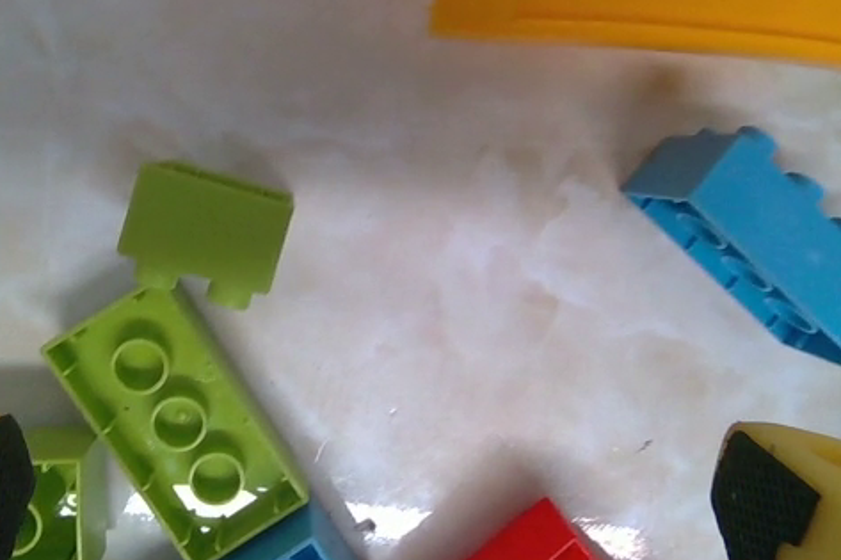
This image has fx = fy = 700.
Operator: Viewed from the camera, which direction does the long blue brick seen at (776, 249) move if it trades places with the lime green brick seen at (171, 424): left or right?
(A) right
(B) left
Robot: B
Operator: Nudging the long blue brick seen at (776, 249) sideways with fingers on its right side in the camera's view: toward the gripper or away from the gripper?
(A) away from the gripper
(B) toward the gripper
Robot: B
